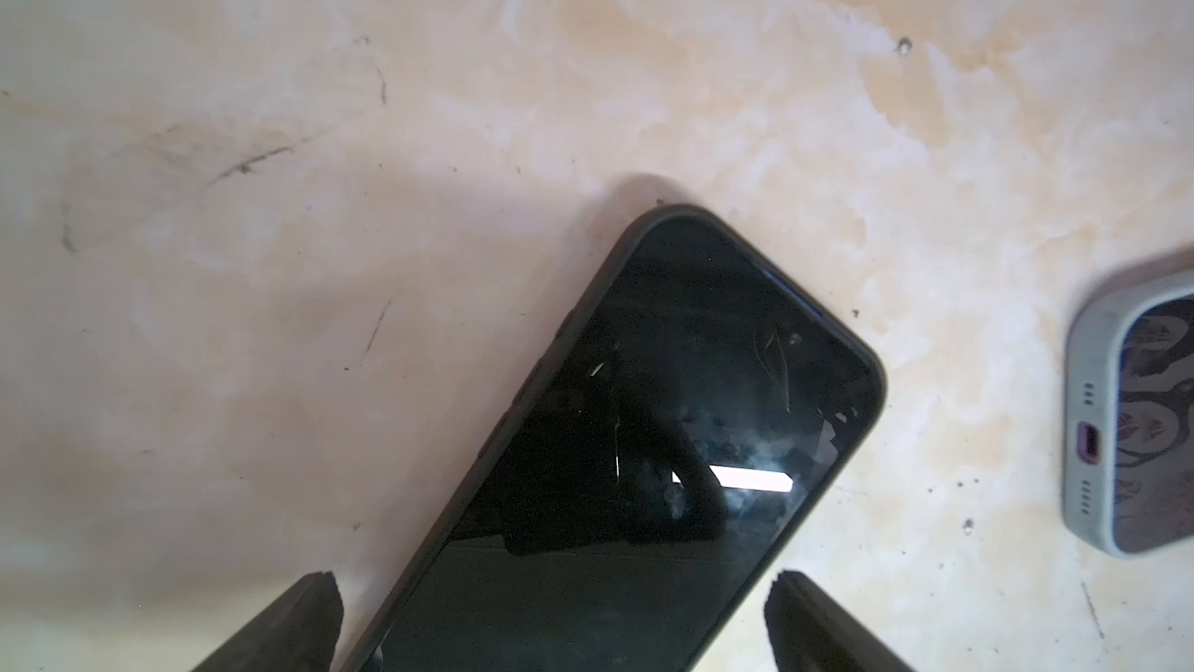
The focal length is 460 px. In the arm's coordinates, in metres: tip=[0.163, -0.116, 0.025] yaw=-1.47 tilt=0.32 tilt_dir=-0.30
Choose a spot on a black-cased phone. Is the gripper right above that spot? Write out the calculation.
Black-cased phone: at (631, 482)
Spot straight below the gripper: (537, 557)
Gap right in the picture ≈ 0.023 m
Gap up in the picture ≈ 0.017 m
Picture right, in the arm's axes = (cos(yaw), sin(yaw)) = (cos(-1.47), sin(-1.47)) = (0.101, -0.995)
Picture up, in the arm's axes = (-sin(yaw), cos(yaw)) = (0.995, 0.101)
Move = gap right × picture right + gap up × picture up = 0.023 × (0.101, -0.995) + 0.017 × (0.995, 0.101) = (0.019, -0.021) m
New position = tip + move = (0.163, -0.116) + (0.019, -0.021) = (0.182, -0.137) m
Length of the move = √(0.019² + (-0.021)²) = 0.028 m
Lined up (within 0.02 m)? 0.028 ≥ 0.02, so no
